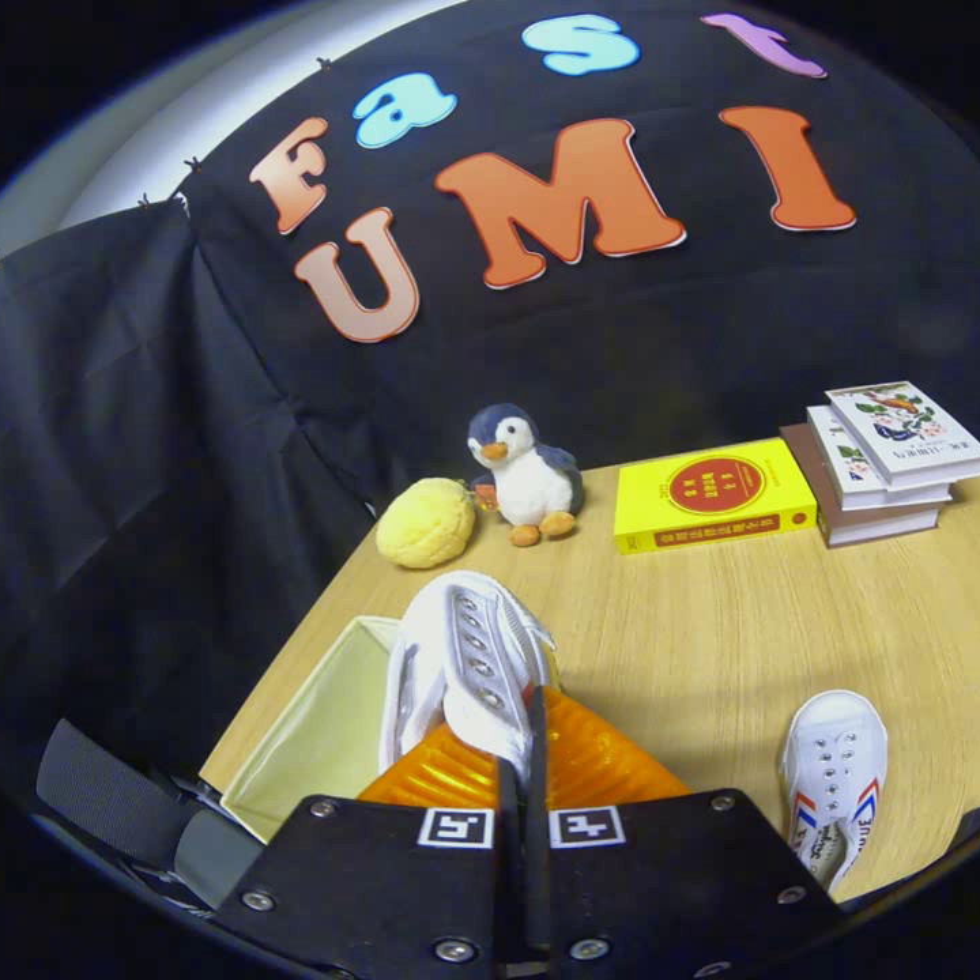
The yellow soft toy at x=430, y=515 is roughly 15.1 centimeters across.
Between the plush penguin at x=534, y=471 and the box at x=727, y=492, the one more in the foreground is the box.
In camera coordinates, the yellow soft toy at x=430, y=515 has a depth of 66.1 centimeters.
